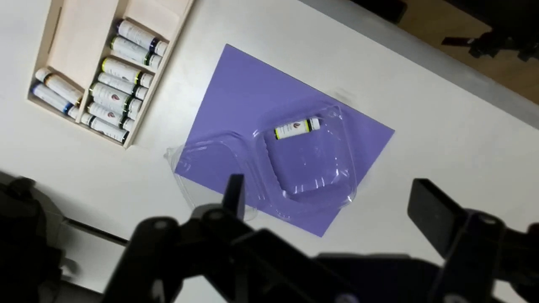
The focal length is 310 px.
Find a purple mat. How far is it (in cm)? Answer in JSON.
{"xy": [236, 92], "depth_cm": 52.8}
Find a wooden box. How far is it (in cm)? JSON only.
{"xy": [82, 38], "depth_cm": 49.5}
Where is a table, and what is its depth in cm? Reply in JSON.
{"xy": [379, 84], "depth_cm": 52.1}
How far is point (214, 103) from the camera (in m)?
0.535
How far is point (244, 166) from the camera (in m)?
0.580
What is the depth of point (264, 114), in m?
0.542
